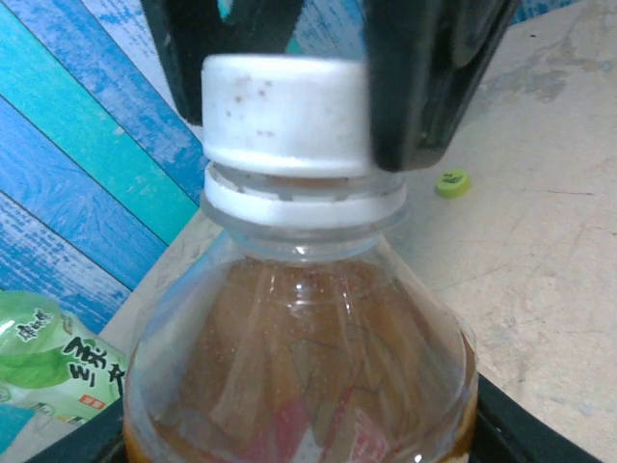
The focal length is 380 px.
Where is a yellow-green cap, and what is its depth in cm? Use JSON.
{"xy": [451, 182], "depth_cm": 35.7}
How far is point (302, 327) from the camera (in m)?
0.063
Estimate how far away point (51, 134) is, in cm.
53.5
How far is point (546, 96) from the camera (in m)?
0.388
